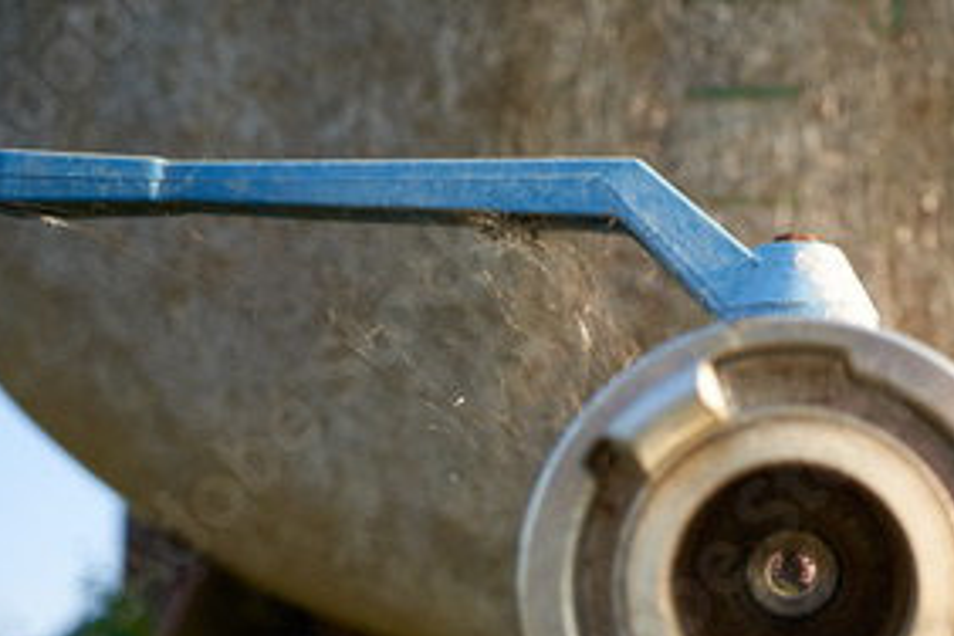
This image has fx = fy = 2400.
sensor-to-valve opening distance = 44.5 centimeters
point-to-point distance the valve opening seen at (793, 583)–the spot at (191, 113) = 21.5 centimeters
the stainless steel coupling distance to camera = 44.5 centimeters
